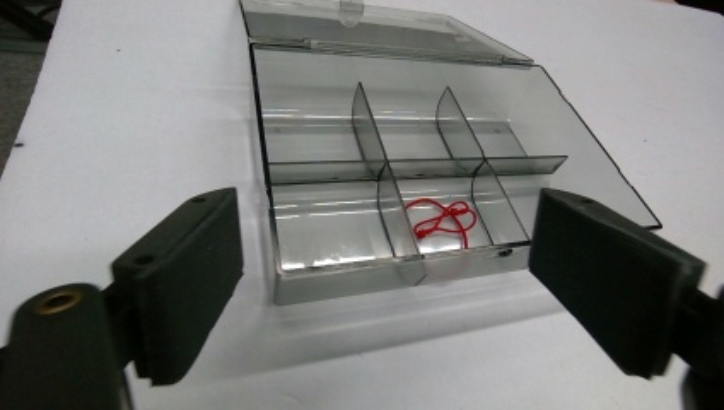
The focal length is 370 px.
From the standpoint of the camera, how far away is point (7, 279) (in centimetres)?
14.3

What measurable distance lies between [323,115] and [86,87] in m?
0.131

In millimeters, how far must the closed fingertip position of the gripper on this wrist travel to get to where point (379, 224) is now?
81

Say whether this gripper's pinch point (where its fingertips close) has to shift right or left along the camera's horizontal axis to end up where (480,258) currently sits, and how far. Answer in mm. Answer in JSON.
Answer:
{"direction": "right", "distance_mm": 39}

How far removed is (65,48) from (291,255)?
18.5 cm

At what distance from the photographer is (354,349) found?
15.8 centimetres

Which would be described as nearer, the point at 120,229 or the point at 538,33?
the point at 120,229

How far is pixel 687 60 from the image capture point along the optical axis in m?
0.416

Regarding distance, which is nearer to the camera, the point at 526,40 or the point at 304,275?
the point at 304,275

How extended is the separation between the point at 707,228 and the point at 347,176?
261 millimetres

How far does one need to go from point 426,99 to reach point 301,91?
8.6cm

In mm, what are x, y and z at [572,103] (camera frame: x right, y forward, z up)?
(176, 308, 85)

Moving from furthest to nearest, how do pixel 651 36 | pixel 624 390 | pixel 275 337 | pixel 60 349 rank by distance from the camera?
pixel 651 36, pixel 624 390, pixel 275 337, pixel 60 349

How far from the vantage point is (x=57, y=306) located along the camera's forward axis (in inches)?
2.37

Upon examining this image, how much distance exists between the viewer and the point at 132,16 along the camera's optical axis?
243 mm

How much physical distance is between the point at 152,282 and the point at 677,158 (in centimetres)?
37.8

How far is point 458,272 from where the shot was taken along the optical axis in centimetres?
16.2

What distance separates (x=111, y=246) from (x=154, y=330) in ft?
0.383

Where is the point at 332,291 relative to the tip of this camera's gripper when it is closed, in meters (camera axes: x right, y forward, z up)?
(-0.022, 0.038, -0.028)

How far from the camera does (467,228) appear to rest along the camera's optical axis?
203 mm

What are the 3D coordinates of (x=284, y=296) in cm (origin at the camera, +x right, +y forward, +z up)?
(-3.1, 14.5, -3.6)

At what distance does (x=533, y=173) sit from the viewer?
0.231m

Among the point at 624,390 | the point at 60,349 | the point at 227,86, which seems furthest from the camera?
the point at 227,86

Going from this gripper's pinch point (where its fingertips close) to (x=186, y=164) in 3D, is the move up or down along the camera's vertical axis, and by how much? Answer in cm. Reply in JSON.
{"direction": "up", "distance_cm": 2.8}

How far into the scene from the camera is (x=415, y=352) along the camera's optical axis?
16.3 cm

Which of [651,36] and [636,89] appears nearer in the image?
[636,89]

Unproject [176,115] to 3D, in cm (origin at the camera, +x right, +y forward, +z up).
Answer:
(-10.3, 20.6, 5.0)
